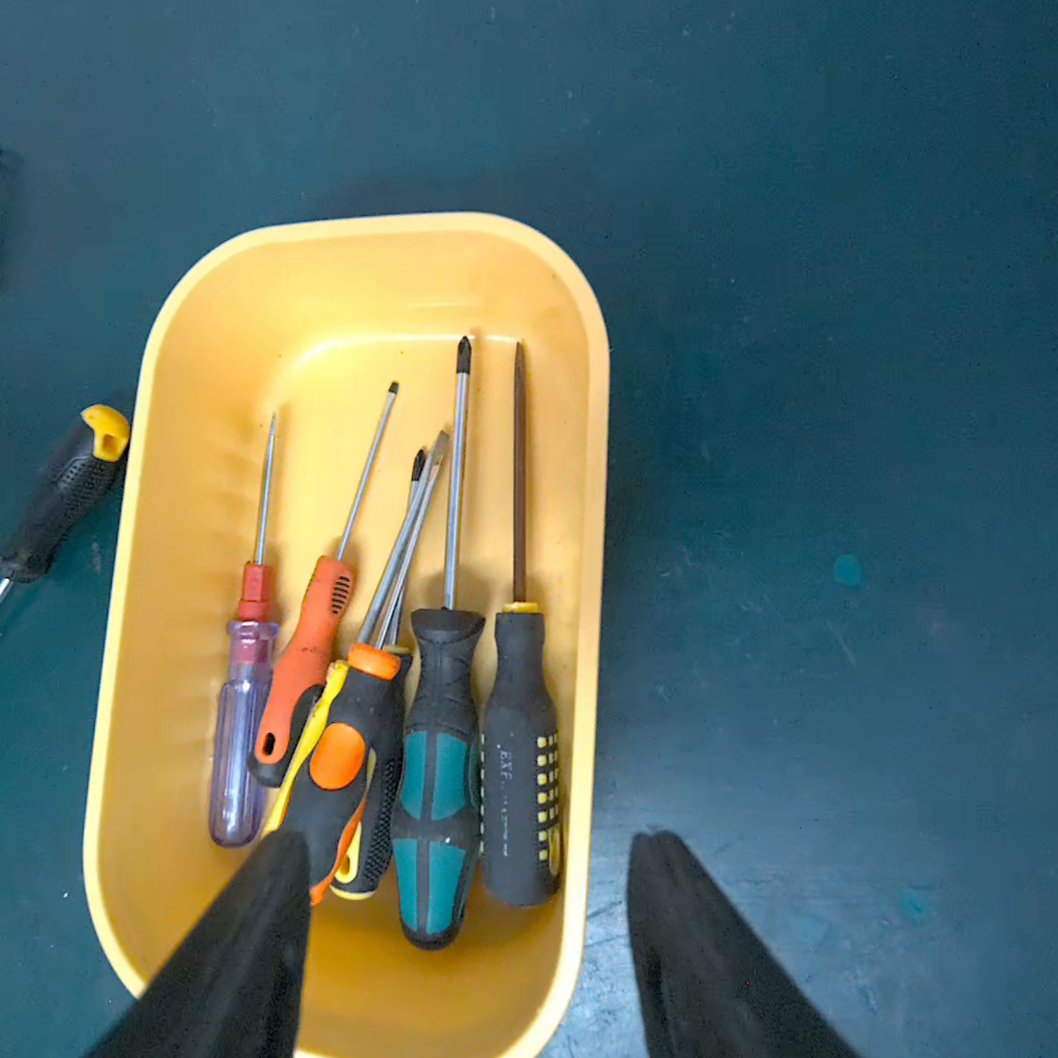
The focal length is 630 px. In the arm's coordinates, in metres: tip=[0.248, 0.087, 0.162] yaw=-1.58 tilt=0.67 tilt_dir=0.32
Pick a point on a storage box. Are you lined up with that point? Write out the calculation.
Storage box: pixel (344, 230)
Where the gripper would land if lowered straight down: (549, 738)
Gap right in the picture ≈ -0.066 m
Gap up in the picture ≈ 0.166 m
Picture right, in the arm's axes = (cos(yaw), sin(yaw)) = (cos(-1.58), sin(-1.58)) = (-0.009, -1.000)
Picture up, in the arm's axes = (-sin(yaw), cos(yaw)) = (1.000, -0.009)
Move = gap right · picture right + gap up · picture up = -0.066 · (-0.009, -1.000) + 0.166 · (1.000, -0.009) = (0.167, 0.065) m
New position = tip + move = (0.248, 0.087) + (0.167, 0.065) = (0.415, 0.152) m
Length of the move = √(0.167² + 0.065²) = 0.179 m
Lined up (within 0.02 m)? 0.179 ≥ 0.02, so no
